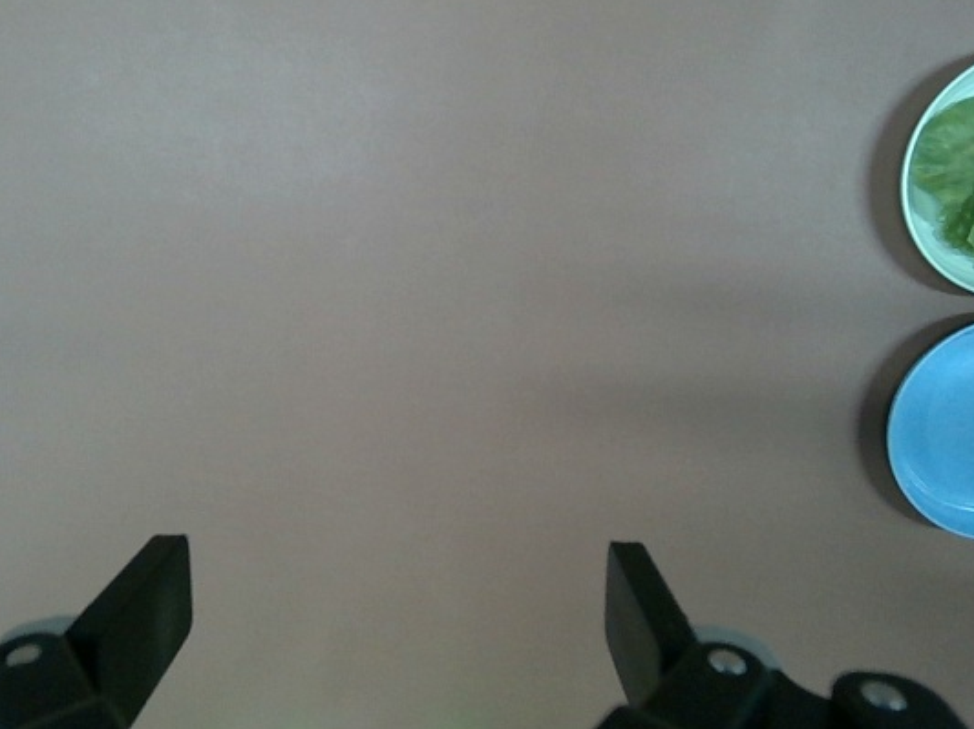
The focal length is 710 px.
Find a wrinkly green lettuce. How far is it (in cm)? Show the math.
Position in the image: (969, 152)
Endpoints: (966, 99), (966, 253)
Size in the image = 253 − 99 = 154 px
Actual size ≈ 12.4 cm
Depth = focal length × actual size ÷ size in the image = 710 × 12.4 ÷ 154 = 57.2 cm
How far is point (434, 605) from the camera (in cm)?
66.5
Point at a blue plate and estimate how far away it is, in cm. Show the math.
Position in the image: (956, 413)
Endpoints: (955, 333), (955, 532)
Size in the image = 532 − 333 = 199 px
Actual size ≈ 17.8 cm
Depth = focal length × actual size ÷ size in the image = 710 × 17.8 ÷ 199 = 63.5 cm
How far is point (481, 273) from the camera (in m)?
0.611
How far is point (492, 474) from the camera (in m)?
0.641
